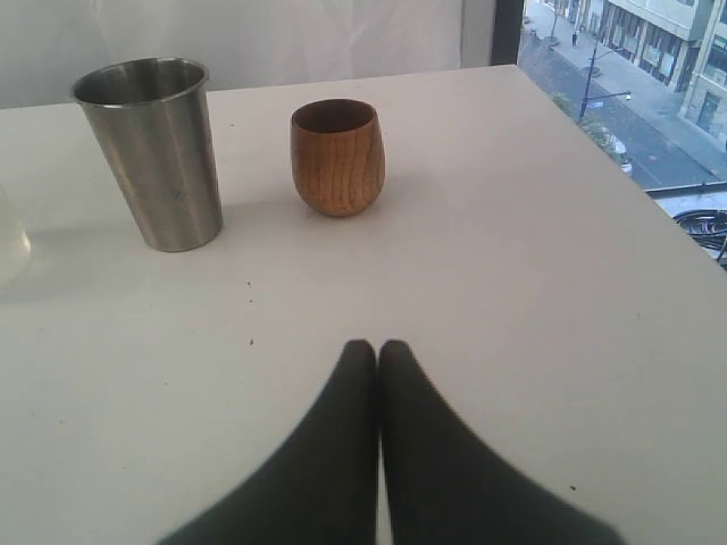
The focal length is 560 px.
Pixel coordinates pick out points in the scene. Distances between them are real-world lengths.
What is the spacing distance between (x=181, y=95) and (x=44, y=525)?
25.5 cm

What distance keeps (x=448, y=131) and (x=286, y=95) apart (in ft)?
0.733

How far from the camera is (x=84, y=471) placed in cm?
29.4

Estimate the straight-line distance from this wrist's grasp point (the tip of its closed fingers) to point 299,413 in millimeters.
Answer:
211

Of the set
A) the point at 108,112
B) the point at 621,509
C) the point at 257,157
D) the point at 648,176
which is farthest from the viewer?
the point at 648,176

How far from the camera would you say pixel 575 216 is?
472 millimetres

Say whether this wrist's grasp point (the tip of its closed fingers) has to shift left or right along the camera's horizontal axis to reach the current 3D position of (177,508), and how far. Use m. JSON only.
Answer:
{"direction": "left", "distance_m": 0.092}

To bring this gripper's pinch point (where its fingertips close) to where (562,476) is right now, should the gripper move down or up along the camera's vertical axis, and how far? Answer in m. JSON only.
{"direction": "down", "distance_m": 0.081}

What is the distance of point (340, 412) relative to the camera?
0.086 m

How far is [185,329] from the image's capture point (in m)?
0.377

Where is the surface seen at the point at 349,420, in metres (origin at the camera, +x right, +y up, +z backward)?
(-0.002, -0.026, -0.084)

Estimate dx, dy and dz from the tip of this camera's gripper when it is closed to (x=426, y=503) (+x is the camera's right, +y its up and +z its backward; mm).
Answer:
(6, 5, 57)

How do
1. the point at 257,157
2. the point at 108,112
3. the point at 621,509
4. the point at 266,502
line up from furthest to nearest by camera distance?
the point at 257,157 > the point at 108,112 > the point at 621,509 > the point at 266,502

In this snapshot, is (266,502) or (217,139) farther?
(217,139)

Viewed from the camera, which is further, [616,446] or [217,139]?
[217,139]

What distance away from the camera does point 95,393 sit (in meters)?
0.335

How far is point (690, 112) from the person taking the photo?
1992 mm

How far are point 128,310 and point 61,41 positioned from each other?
0.527 metres

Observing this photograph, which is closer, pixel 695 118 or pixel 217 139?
pixel 217 139

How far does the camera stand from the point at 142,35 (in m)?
0.754

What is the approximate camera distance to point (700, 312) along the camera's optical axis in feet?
1.231

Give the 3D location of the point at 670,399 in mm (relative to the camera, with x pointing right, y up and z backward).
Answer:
(175, -86, -320)

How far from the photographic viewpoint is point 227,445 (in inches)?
11.98

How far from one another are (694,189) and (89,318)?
1866mm

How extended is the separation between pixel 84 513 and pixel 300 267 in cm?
21.0

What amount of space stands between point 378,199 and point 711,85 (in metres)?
1.915

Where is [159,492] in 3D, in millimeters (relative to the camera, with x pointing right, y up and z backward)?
(-101, -123, -284)
